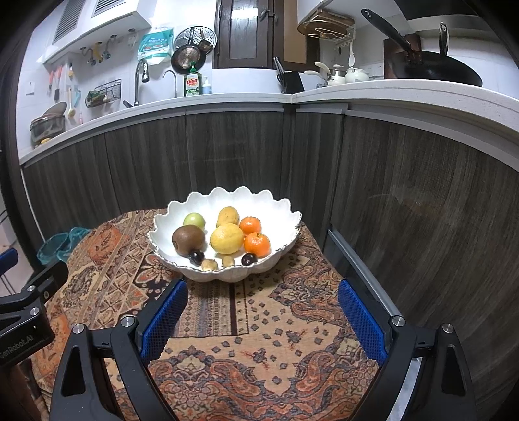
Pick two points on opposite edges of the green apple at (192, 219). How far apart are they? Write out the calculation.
Physical size ~ 4.4 cm
Edge pixels: (184, 218), (205, 223)
Apparent size = sqrt((205 - 184)**2 + (223 - 218)**2) = 22 px
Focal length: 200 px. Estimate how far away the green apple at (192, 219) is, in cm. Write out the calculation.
Distance = focal length * physical size / apparent size = 200 * 4.4 / 22 = 40.0 cm
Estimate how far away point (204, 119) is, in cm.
69.1
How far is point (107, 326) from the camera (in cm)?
20.2
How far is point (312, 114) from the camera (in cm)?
56.8
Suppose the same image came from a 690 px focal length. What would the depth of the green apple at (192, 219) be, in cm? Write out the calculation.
Distance = focal length * physical size / apparent size = 690 * 4.4 / 22 = 138.0 cm
